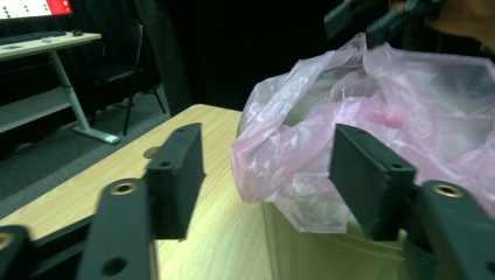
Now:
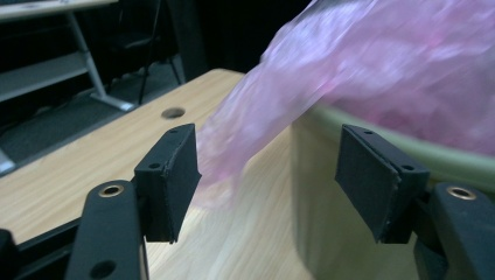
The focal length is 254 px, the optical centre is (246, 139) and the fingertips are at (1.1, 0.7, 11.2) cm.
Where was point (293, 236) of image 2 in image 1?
[270, 274]
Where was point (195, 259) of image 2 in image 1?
out of view
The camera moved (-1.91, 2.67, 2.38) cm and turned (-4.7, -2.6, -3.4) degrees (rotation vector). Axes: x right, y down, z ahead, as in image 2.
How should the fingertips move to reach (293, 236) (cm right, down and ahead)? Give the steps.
Match in image 1: (270, 274)
Lens distortion: small
With the camera's turn undone = (270, 274) rotated by (4.7, 2.6, 3.4) degrees = (273, 250)
Parallax in x = 273 - 293 = -20 px
Pixels from centre = 273 - 246 = 27 px
Depth = (focal length × move right - pixels from centre × move ahead) / parallax = (254 × (-1.91) - 27 × 2.38) / (-20) = (-485.14 - 64.26) / (-20) = -549.4 / (-20) = 27.5 cm
Right of the camera = (x - centre x) × depth / focal length = (293 - 246) × 27.5 / 254 = 5.1 cm
Down from the camera = (y - centre y) × depth / focal length = (236 - 139) × 27.5 / 254 = 10.5 cm
From the fingertips = (right, down, depth) - fingertips = (5.1, 10.5, 27.5) - (1.1, 0.7, 11.2) = (4.0, 9.8, 16.3) cm
Between the fingers? no
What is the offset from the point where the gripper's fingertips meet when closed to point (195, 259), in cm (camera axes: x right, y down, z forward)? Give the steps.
Match in image 1: out of view, so can't triangulate
Depth ≈ 27.2 cm
Right of the camera ≈ -5.5 cm
Down from the camera ≈ 13.0 cm
From the fingertips = (right, down, depth) - fingertips = (-5.5, 13.0, 27.2) - (1.1, 0.7, 11.2) = (-6.6, 12.3, 16.0) cm
Between the fingers? no
